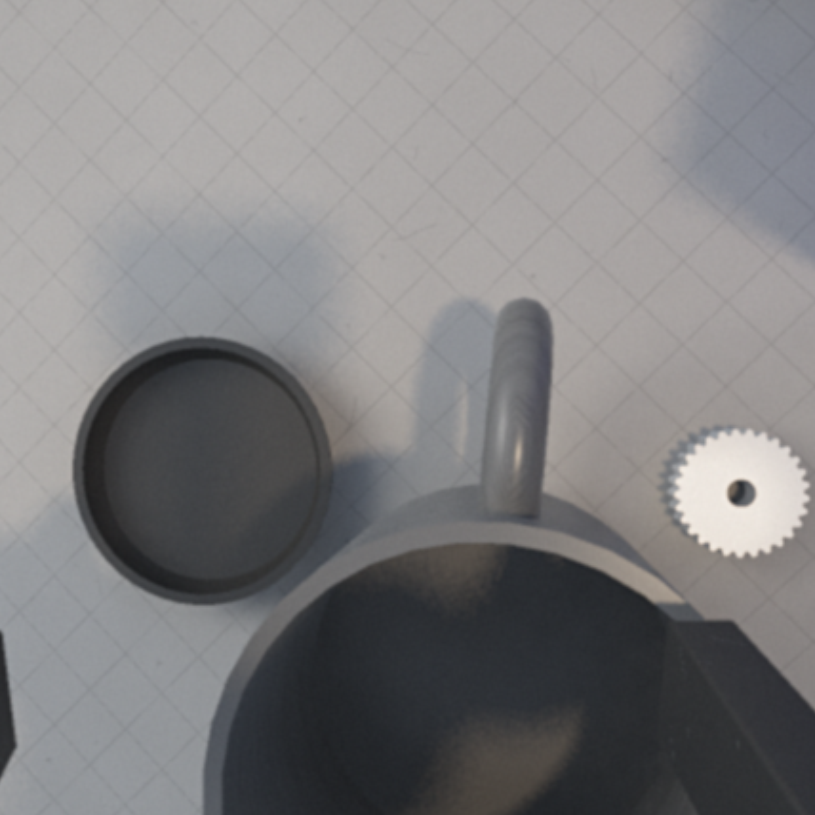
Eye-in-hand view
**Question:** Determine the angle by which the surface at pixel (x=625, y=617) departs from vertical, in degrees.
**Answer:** 90

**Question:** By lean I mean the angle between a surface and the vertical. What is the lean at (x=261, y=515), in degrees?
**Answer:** 90

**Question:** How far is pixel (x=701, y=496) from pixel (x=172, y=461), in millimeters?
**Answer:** 118

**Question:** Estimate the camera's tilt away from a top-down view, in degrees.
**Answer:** 5

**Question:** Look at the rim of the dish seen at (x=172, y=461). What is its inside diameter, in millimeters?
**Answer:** 56

